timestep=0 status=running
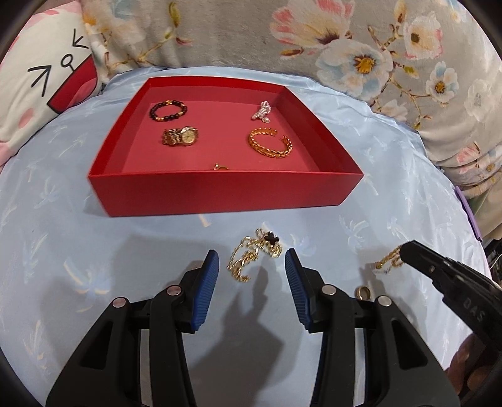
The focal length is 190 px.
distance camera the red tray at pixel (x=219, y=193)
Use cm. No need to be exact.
About 14 cm.
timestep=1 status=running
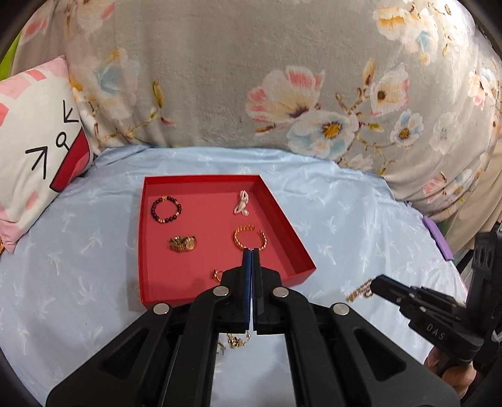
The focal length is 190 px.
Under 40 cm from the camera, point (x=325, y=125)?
Nope.
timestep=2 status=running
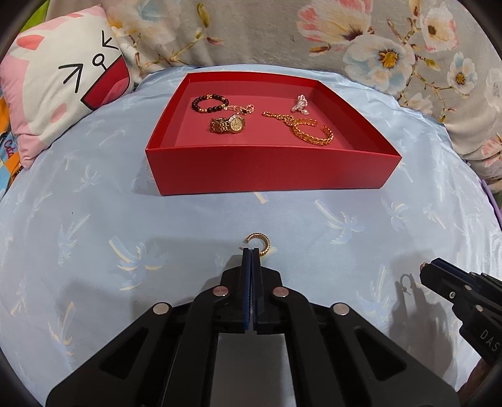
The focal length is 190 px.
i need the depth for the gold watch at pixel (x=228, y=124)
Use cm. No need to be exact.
About 22 cm.
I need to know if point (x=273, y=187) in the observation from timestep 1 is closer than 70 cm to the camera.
Yep.
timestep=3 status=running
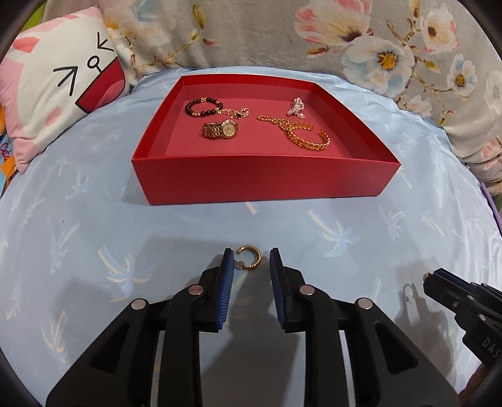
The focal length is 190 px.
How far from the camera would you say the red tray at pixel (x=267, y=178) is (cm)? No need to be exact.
About 14 cm.
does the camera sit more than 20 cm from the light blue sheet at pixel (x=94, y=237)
Nope.
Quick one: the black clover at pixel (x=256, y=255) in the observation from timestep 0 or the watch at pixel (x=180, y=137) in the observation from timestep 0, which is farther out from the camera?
The watch.
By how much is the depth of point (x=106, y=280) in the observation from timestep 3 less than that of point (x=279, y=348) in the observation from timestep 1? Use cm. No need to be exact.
10 cm.
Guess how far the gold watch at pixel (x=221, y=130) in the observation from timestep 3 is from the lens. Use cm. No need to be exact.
About 21 cm.
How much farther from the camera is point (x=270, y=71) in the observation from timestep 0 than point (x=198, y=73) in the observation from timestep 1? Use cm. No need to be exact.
6 cm.
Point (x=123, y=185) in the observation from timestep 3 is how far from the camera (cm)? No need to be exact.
About 16 cm.
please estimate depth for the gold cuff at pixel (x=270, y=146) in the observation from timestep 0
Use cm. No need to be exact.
About 25 cm.
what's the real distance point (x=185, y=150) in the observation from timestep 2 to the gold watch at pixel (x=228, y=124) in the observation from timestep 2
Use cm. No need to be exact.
About 11 cm.
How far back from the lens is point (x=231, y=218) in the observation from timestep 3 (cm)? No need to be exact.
About 15 cm.
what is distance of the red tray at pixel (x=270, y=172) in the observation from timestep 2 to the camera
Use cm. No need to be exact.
About 15 cm.
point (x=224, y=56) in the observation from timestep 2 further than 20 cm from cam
Yep.
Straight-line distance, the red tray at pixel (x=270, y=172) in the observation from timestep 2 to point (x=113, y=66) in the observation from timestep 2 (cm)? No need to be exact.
About 46 cm.
